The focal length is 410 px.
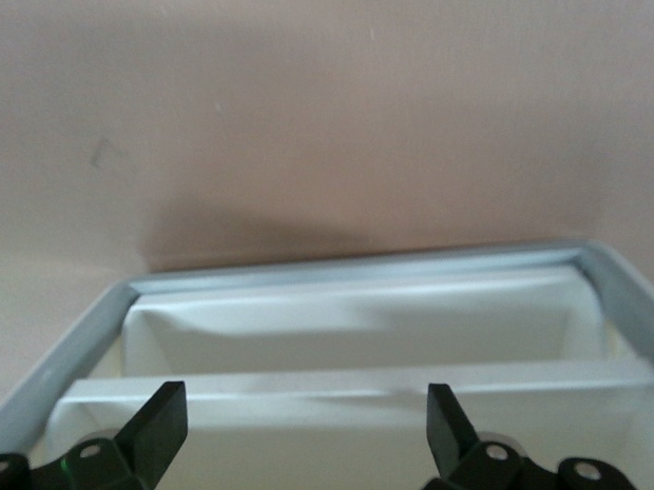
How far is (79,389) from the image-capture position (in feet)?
0.616

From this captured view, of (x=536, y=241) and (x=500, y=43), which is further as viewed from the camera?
(x=536, y=241)

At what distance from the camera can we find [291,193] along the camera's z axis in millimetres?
222

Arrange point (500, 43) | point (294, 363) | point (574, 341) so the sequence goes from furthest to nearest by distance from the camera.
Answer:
point (294, 363) → point (574, 341) → point (500, 43)

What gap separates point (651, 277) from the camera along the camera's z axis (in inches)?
8.80

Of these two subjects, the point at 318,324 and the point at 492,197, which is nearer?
the point at 492,197

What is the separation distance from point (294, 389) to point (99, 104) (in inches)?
6.74

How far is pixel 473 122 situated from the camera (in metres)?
0.192

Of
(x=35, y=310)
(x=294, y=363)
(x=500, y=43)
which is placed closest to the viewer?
(x=500, y=43)

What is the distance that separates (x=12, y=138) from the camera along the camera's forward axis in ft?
0.736

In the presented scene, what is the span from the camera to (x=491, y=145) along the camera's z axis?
7.76 inches

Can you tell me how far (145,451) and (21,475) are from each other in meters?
0.029

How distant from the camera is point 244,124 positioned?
0.675ft

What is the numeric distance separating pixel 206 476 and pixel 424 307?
14.5 centimetres

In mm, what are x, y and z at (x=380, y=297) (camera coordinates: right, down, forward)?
(29, 29, 221)

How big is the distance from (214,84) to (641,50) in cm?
18.8

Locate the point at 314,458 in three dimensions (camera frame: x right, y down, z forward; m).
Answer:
(-0.006, 0.103, 0.194)

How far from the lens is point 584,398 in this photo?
0.156 meters

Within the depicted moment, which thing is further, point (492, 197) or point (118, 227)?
point (118, 227)

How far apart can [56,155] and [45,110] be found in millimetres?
25

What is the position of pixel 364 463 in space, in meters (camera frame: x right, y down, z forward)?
(0.018, 0.105, 0.194)

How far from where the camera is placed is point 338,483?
20.5 cm

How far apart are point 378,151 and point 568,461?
0.492 feet
